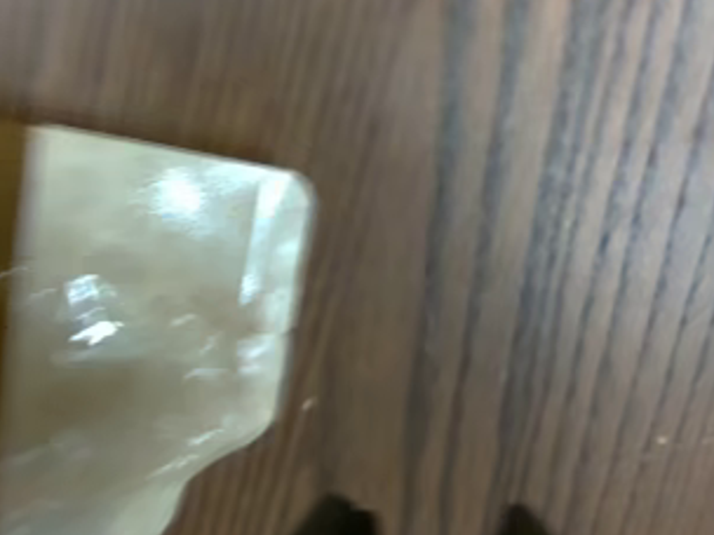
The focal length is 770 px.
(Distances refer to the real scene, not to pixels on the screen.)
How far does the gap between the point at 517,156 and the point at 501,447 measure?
0.211ft

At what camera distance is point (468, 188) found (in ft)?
0.472

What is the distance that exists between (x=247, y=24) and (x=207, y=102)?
1.5cm

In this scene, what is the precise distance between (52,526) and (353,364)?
6.6 centimetres

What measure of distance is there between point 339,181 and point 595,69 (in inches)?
2.05

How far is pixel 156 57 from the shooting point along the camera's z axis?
13.0 cm

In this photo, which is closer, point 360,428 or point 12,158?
point 12,158

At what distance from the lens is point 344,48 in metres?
0.133

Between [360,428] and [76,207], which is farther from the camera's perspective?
[360,428]

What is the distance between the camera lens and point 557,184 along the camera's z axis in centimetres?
14.6

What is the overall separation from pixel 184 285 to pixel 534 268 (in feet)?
0.221

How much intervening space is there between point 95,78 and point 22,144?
0.054 feet

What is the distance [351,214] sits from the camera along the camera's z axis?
143mm

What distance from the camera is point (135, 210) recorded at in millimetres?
137

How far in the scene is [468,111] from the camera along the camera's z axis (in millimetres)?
139

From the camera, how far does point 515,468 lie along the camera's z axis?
167 millimetres

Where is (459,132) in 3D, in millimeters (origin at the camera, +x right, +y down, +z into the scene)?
(19, -25, 140)

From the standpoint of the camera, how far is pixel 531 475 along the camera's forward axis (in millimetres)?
168

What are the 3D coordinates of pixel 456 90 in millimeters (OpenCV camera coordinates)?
(18, -32, 137)

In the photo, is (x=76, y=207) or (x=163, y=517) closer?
(x=76, y=207)

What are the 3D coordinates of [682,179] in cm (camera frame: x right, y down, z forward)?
(6.6, -1.8, 14.8)
